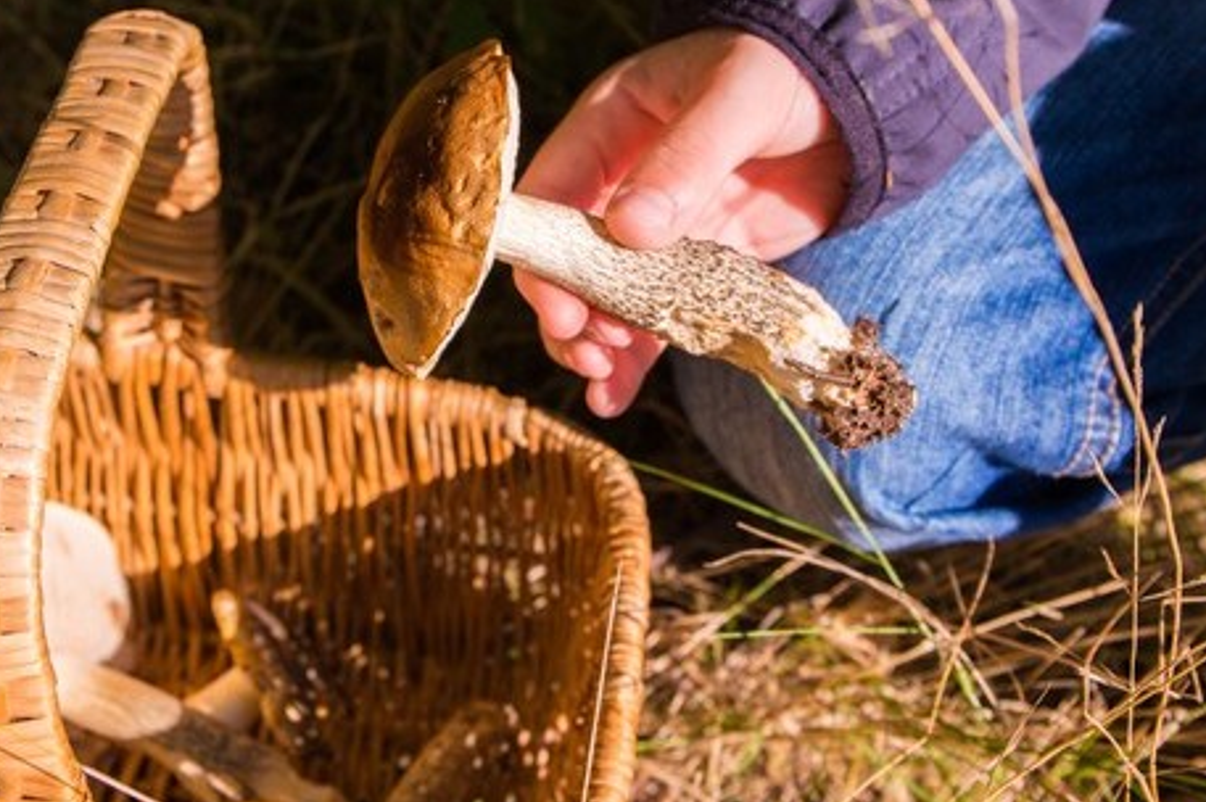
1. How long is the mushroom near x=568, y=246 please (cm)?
Approximately 17.3 centimeters.
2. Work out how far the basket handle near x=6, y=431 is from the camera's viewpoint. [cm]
Somewhere near 64.9 centimeters.
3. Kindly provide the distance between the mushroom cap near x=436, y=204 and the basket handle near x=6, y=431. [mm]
Around 137 millimeters, point to point.
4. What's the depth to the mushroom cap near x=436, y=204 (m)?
It's roughly 0.691 meters from the lens.
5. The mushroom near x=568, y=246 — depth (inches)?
Its depth is about 28.7 inches.
